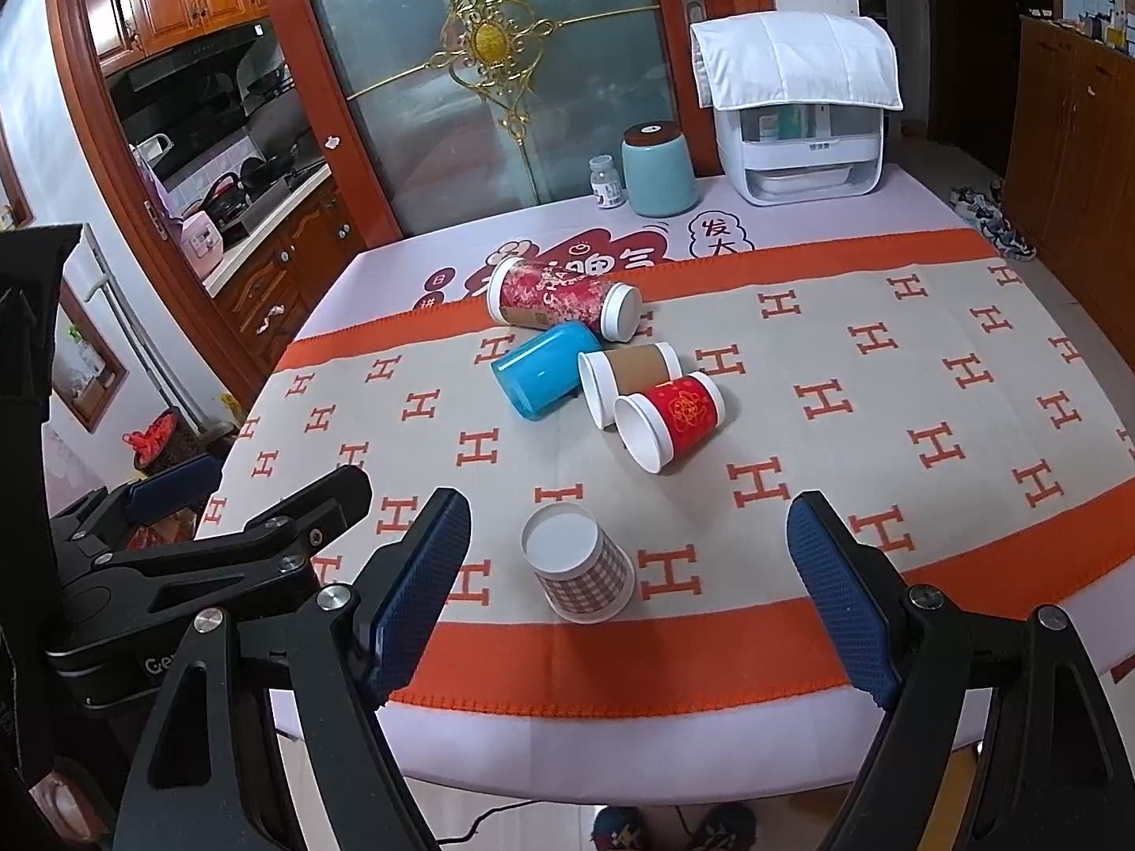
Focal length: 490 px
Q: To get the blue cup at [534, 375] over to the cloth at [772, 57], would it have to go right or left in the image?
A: right
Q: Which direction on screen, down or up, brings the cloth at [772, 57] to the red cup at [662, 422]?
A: down
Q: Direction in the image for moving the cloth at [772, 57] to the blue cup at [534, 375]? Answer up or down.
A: down
